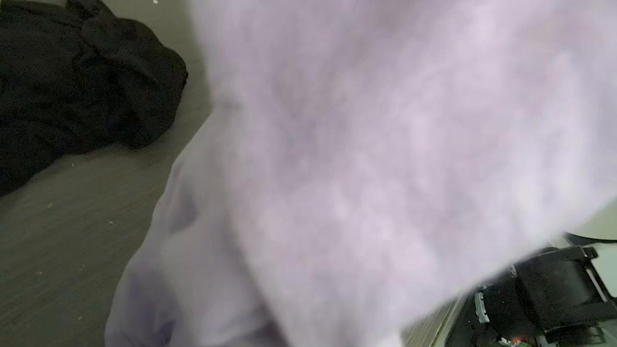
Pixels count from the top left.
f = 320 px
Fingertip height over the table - 23.7 centimeters
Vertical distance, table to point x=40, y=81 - 5.1 centimeters
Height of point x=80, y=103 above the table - 3.7 centimeters
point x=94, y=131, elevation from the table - 2.3 centimeters
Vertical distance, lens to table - 33.4 centimeters
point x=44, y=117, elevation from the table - 3.2 centimeters
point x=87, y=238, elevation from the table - 0.0 centimeters
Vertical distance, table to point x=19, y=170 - 1.9 centimeters
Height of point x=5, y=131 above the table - 3.6 centimeters
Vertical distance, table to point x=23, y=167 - 1.9 centimeters
